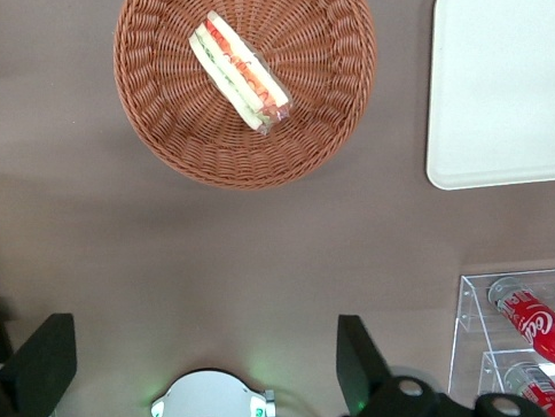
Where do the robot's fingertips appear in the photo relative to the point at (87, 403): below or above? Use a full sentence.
In the photo, the robot's fingertips are above the point at (87, 403).
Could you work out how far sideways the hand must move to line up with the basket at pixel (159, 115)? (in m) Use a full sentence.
To line the gripper up with the basket at pixel (159, 115), it needs to move 0.087 metres left.
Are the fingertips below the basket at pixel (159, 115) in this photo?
Yes.
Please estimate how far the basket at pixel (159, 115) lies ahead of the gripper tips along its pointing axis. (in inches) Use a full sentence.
Looking down the gripper's axis, the fingertips are behind the basket at pixel (159, 115) by 15.7 inches.
